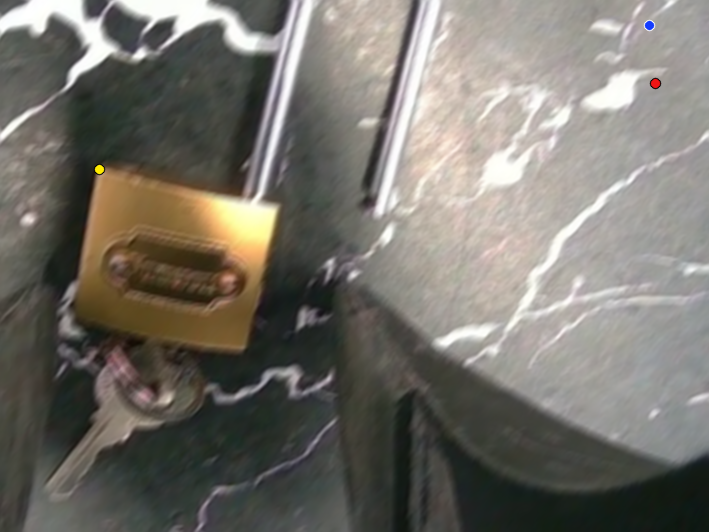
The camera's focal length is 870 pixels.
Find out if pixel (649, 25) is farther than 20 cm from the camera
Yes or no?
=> No
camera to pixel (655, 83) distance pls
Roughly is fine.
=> Around 15 cm
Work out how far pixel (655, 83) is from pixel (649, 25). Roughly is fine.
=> Around 1 cm
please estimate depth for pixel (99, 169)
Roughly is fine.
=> Around 13 cm
